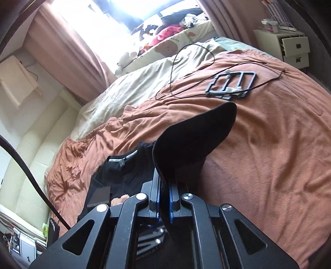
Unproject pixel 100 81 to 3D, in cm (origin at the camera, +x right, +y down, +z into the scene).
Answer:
(-65.8, -61.0, 117.8)

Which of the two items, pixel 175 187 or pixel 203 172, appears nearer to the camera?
pixel 175 187

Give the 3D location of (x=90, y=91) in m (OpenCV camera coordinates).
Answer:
(-0.826, -0.538, 1.271)

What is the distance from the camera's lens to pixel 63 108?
3.918 ft

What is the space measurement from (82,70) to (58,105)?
0.503m

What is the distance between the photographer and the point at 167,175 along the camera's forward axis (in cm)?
10.5

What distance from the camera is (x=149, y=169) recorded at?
27.4cm

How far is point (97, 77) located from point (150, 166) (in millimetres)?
1290

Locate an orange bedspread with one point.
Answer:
(269, 145)

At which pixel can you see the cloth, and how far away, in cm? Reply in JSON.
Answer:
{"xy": [127, 172], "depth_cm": 29.5}

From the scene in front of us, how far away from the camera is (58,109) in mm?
1141

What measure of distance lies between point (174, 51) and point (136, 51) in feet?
1.267

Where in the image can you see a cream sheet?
(134, 87)

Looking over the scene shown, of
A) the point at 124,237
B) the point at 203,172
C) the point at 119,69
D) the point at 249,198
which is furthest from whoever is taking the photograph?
the point at 119,69

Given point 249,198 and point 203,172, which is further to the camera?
point 203,172

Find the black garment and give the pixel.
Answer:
(196, 134)

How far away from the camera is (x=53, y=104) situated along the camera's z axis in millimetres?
1101

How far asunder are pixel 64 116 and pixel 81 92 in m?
0.347

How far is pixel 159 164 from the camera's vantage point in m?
0.102

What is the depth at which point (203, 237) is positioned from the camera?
0.046 m

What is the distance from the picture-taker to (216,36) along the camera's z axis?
82.4cm
